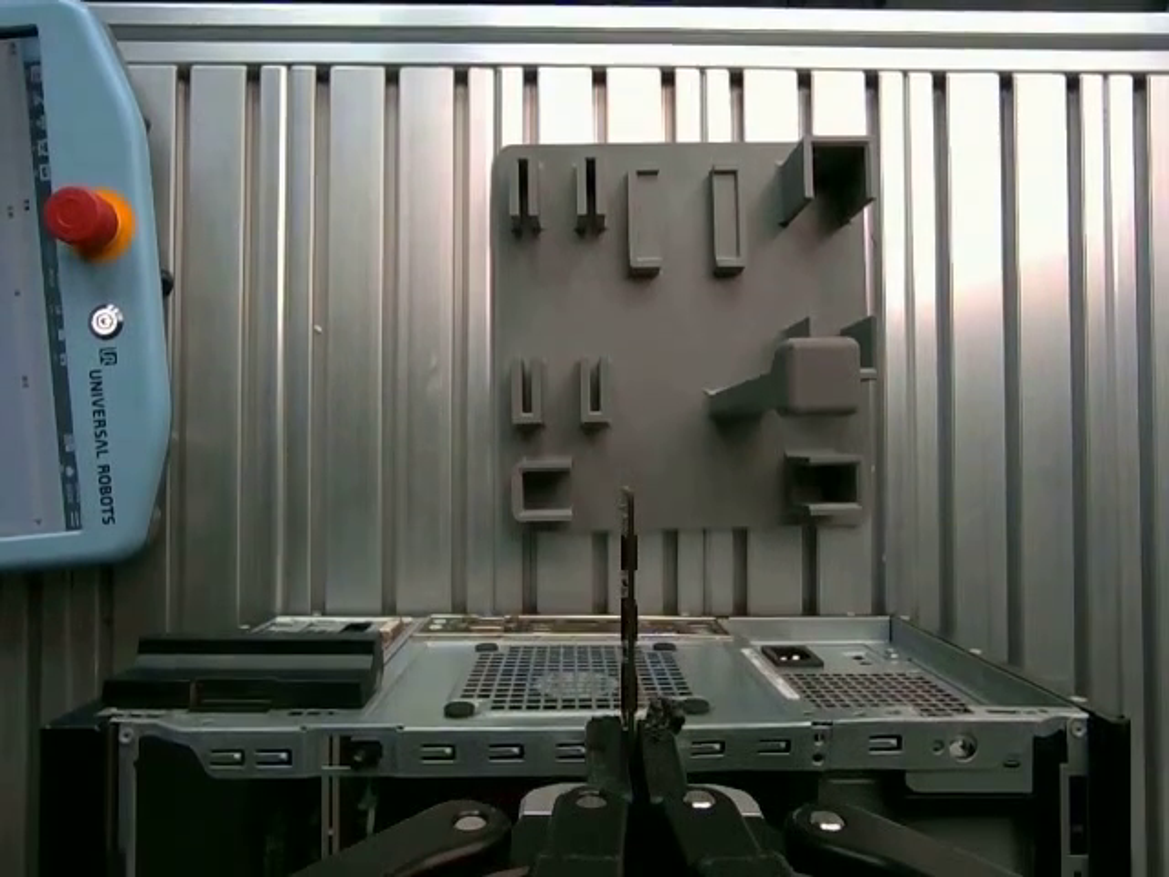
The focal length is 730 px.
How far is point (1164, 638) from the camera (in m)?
0.411
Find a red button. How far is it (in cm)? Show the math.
Position in the image: (79, 218)
Edges: (71, 243), (92, 190)
Size in pixels = √((92 − 71)² + (243 − 190)²) = 57 px
Actual size ≈ 2.7 cm
Depth = focal length × actual size ÷ size in pixels = 730 × 2.7 ÷ 57 = 34.6 cm
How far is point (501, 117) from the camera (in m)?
0.412
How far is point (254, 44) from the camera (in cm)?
41.1
